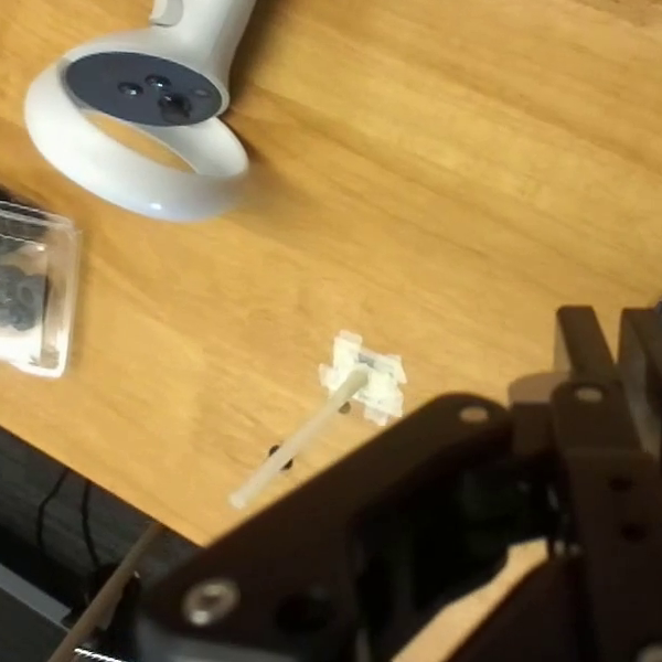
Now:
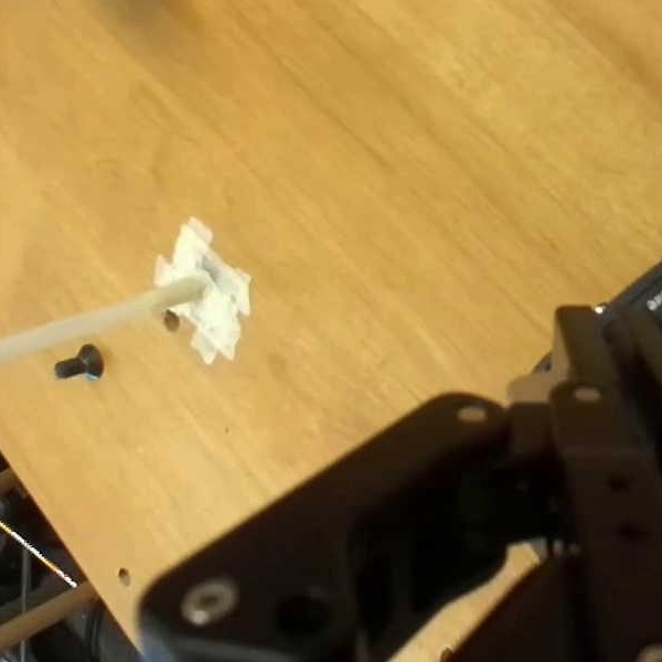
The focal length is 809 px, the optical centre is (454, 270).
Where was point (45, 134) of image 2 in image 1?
[196, 307]
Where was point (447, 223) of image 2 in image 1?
[538, 279]
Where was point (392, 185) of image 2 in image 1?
[491, 267]
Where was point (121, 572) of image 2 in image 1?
hidden
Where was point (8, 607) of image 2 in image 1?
out of view
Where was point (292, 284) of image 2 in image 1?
[435, 351]
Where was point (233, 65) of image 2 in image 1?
[347, 221]
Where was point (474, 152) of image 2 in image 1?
[544, 231]
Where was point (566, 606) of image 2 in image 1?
on the gripper
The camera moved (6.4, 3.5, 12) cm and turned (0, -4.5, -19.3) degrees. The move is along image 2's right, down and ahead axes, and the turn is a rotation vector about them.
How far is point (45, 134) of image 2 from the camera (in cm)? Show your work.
In image 1: (196, 307)
Lens distortion: small
Corrected for the turn = (196, 307) rotated by (0, 4.5, 19.3) degrees = (266, 231)
Parallax in x = 266 - 45 = 221 px
Pixels from centre = 266 - 454 = -188 px
Depth = (focal length × move right - pixels from centre × move ahead) / parallax = (809 × 6.4 - (-188) × 12) / 221 = (5177.6 - (-2256)) / 221 = 7433.6 / 221 = 33.6 cm
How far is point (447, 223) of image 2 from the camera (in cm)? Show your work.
In image 1: (538, 279)
Lens distortion: small
Corrected for the turn = (538, 279) rotated by (0, 4.5, 19.3) degrees = (594, 317)
Parallax in x = 594 - 447 = 147 px
Pixels from centre = 594 - 454 = 140 px
Depth = (focal length × move right - pixels from centre × move ahead) / parallax = (809 × 6.4 - 140 × 12) / 147 = (5177.6 - 1680) / 147 = 3497.6 / 147 = 23.8 cm
